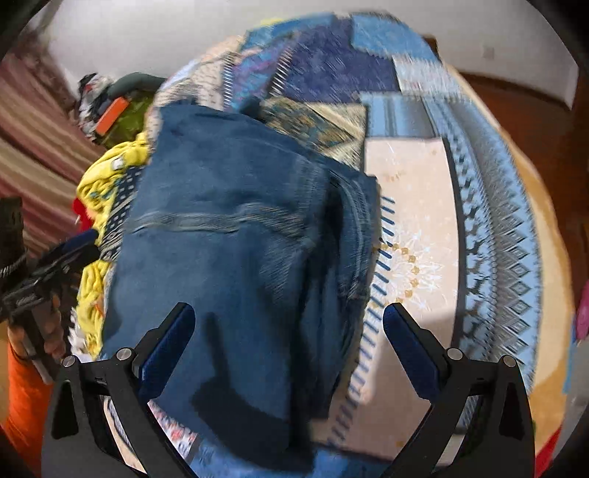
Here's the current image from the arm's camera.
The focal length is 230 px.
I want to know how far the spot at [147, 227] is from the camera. ~16.5 cm.
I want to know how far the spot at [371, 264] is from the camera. ~17.1 cm.
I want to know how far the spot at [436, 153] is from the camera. ~18.0 cm.
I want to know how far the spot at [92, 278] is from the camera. ~39.3 cm.
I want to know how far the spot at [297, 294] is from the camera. ~12.7 cm.
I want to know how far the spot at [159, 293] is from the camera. ~14.0 cm.
